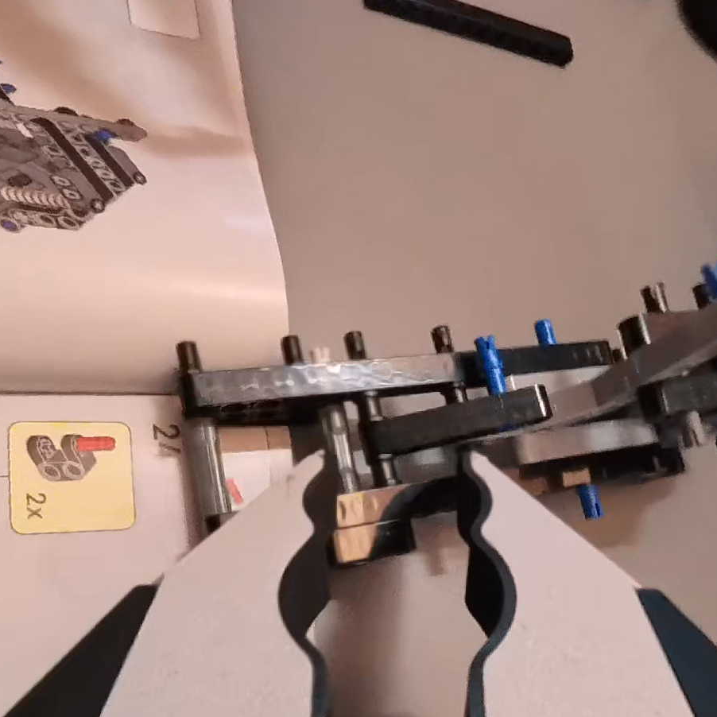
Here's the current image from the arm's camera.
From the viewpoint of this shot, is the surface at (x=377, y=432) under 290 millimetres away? Yep
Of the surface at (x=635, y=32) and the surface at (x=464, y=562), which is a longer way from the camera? The surface at (x=635, y=32)
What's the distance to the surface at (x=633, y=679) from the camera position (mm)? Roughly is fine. 69 millimetres
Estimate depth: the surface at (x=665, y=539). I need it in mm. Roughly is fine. 196 millimetres
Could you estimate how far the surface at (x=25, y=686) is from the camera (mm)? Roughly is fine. 125 millimetres
